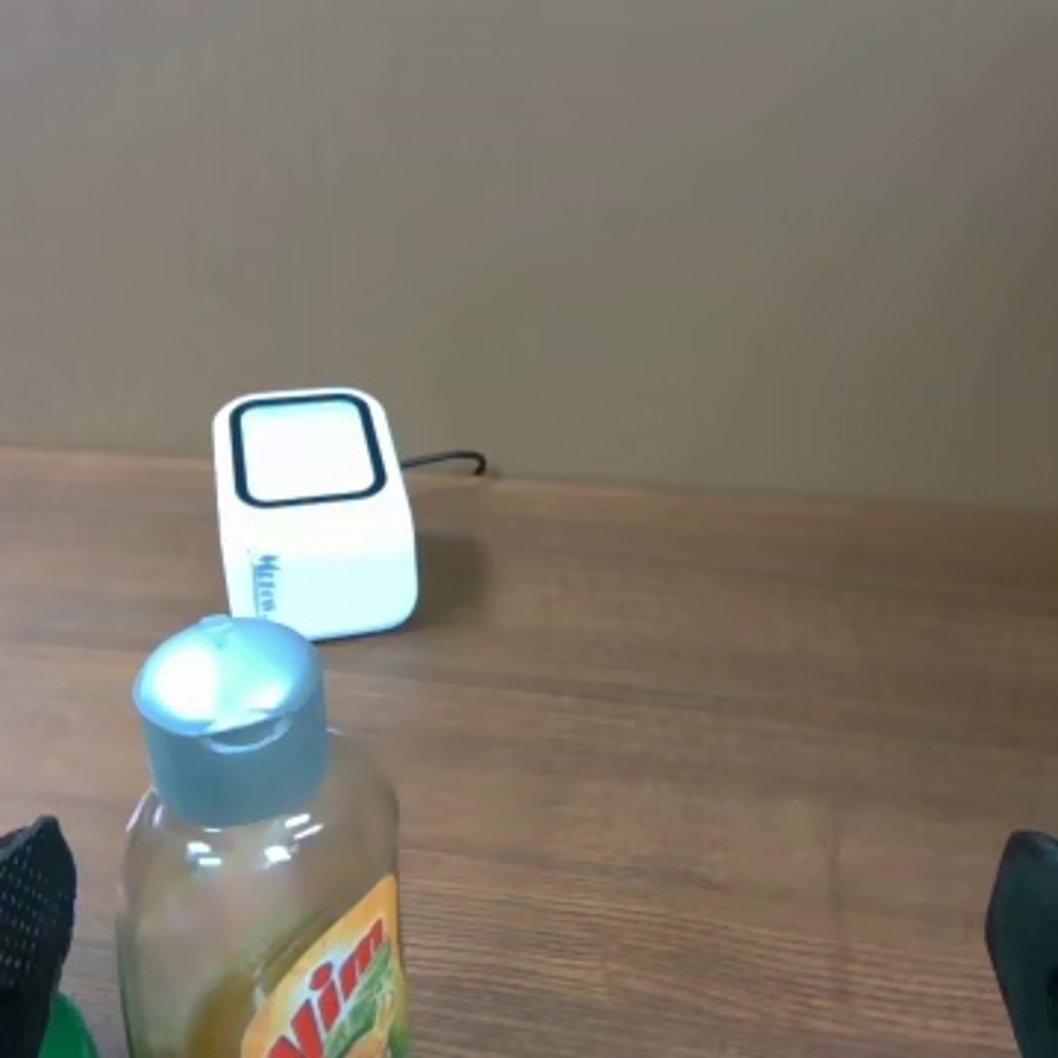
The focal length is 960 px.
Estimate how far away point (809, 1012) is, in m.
0.285
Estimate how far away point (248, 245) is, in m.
0.591
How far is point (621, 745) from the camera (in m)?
0.396
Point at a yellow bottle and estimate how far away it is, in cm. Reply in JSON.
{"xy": [257, 915], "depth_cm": 16.3}
